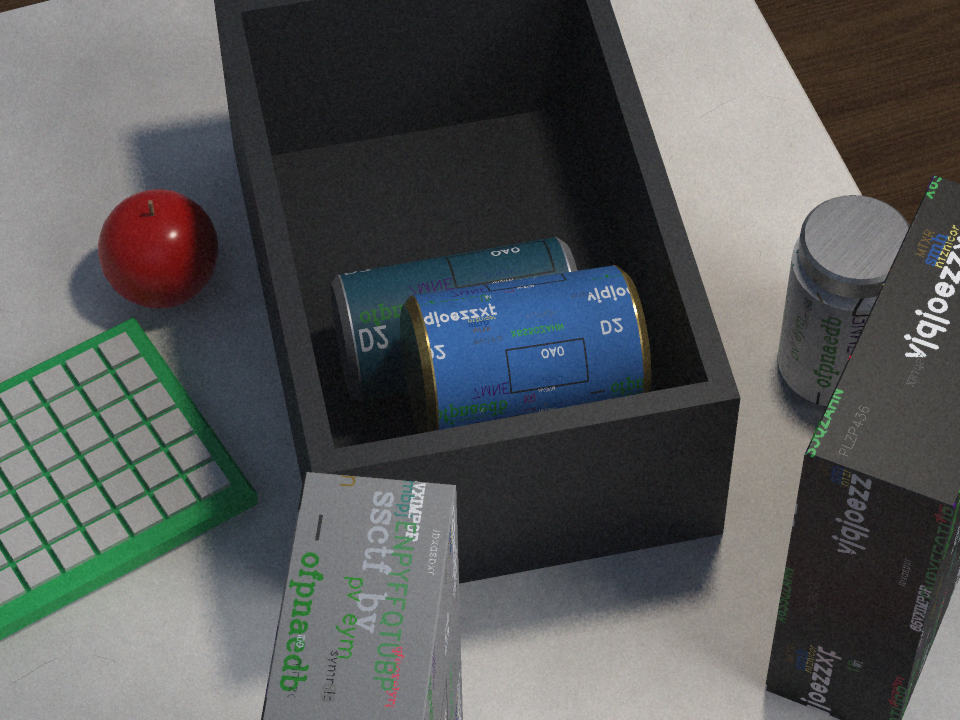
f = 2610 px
1. What distance is the jar at pixel x=834, y=288 from the camera at? Round it.
Approximately 4 ft
2. How much distance separates the camera from the spot at x=424, y=214? Round it.
Approximately 5 ft
3. What is the depth value of the spot at x=766, y=290? Round it.
Approximately 5 ft
4. depth from camera for the can at pixel x=523, y=347
Round it.
Approximately 4 ft
5. Depth check: is the spot at x=522, y=49 in front of the spot at x=730, y=392 from the camera's point of view? Write 1 for yes and 0 for no.
0
